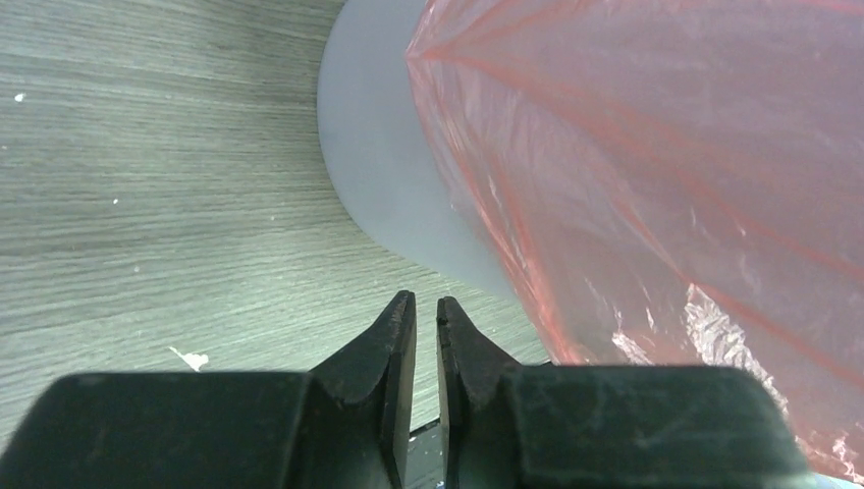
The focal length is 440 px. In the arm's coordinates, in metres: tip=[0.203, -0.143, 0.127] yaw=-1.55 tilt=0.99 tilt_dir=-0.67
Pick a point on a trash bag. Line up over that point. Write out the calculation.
Trash bag: at (643, 126)
Going straight down, the gripper lands at: (274, 254)
Offset right in the image ≈ -0.001 m
Offset up in the image ≈ 0.052 m
Image right, in the arm's axes = (cos(yaw), sin(yaw)) = (cos(-1.55), sin(-1.55)) = (0.021, -1.000)
Image up, in the arm's axes = (-sin(yaw), cos(yaw)) = (1.000, 0.021)
Move = offset right × image right + offset up × image up = -0.001 × (0.021, -1.000) + 0.052 × (1.000, 0.021) = (0.052, 0.002) m
Target = tip + move = (0.203, -0.143) + (0.052, 0.002) = (0.255, -0.141) m
Length of the move = √(0.052² + 0.002²) = 0.052 m
Lined up before the move (within 0.02 m)? 0.052 ≥ 0.02, so no
